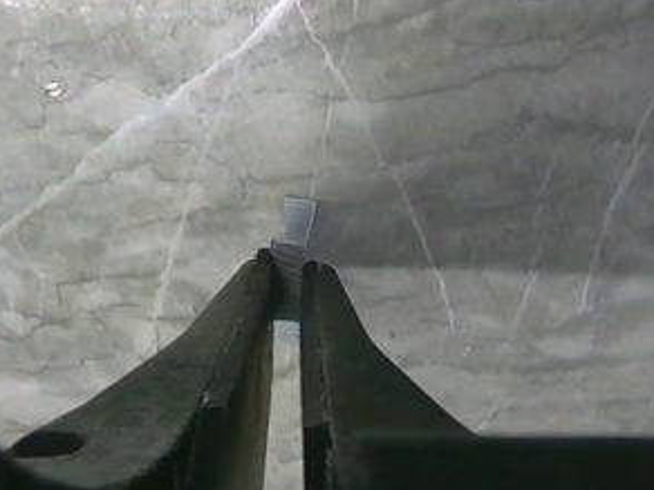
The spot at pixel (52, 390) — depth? 196mm
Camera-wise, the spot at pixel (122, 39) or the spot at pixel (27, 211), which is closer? the spot at pixel (122, 39)
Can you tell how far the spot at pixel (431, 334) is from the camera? 167mm
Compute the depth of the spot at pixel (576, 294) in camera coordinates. 156mm
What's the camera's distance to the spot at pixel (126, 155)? 153mm
